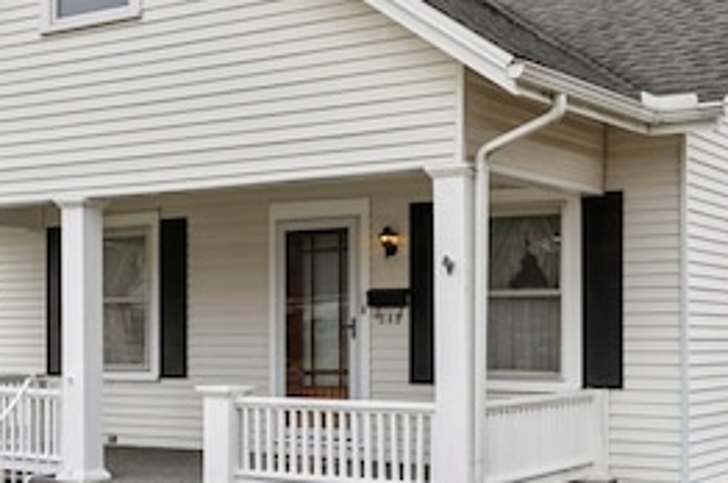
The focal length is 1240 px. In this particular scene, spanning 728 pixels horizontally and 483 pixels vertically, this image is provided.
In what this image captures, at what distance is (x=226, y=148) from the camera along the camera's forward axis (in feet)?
30.4

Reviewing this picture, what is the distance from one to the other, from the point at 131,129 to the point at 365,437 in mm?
3168

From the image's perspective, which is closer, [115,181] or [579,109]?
[579,109]

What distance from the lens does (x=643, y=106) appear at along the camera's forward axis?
8.93 m

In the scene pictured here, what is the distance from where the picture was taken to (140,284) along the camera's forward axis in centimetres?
1265

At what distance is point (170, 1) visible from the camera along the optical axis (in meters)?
9.65

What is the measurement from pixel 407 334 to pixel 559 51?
281 cm

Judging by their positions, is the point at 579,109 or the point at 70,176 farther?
the point at 70,176

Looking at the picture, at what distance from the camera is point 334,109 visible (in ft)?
28.8

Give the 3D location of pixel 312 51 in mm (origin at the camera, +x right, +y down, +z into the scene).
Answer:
(-365, -1353, 8887)

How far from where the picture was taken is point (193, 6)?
9525 mm

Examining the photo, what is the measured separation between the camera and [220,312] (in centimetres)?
1199

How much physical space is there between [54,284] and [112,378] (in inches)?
53.3

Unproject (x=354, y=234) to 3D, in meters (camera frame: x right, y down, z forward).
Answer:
(-0.09, -0.06, 11.21)

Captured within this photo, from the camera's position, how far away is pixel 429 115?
8.27 m

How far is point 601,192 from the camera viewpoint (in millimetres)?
9688

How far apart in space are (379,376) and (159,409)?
2.63 metres

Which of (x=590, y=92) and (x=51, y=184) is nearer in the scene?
(x=590, y=92)

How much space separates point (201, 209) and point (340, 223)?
1629 mm

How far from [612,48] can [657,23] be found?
0.58 m

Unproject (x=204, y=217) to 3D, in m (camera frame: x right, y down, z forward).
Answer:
(-1.56, -0.23, 12.14)
